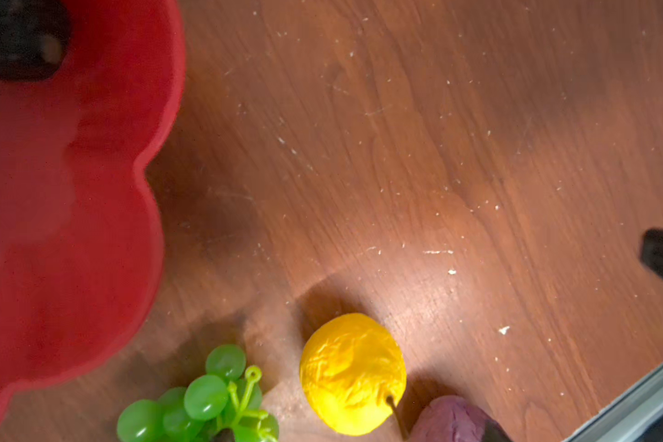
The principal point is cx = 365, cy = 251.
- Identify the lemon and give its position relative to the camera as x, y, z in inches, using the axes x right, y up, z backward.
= (-0.1, -1.9, -5.5)
